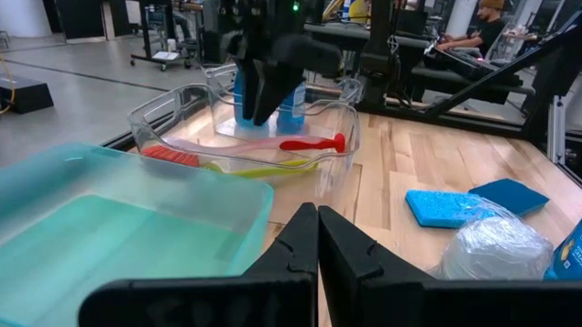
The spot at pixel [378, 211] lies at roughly forty centimetres from the camera.
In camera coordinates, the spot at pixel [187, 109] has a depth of fifty-four centimetres.
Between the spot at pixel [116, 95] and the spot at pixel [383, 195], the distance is two hundred ninety-six centimetres.
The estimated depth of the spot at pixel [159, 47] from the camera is three hundred ninety-one centimetres.
